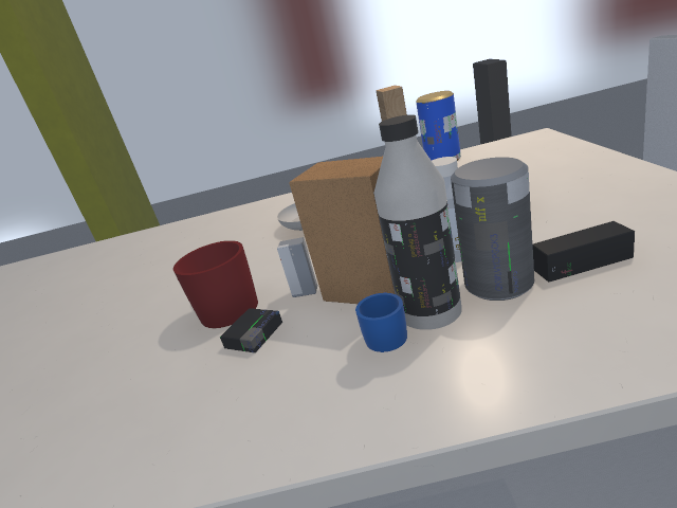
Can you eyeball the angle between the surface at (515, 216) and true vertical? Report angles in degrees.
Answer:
0
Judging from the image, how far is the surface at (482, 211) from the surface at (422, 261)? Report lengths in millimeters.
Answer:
68
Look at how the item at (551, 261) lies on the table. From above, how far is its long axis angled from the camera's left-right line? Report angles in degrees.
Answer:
9
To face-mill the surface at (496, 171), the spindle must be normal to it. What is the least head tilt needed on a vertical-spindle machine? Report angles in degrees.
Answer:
1
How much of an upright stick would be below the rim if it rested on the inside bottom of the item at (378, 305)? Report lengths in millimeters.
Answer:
32
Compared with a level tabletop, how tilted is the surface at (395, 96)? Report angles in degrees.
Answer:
90
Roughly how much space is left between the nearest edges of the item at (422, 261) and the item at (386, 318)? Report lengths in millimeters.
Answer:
4
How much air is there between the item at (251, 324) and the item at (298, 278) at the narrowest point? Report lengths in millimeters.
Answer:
46
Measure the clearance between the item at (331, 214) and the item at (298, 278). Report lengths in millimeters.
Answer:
17
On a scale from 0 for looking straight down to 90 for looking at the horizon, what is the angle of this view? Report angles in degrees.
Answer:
65
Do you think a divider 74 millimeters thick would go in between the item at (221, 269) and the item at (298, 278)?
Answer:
no
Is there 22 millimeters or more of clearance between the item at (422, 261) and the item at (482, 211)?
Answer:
no
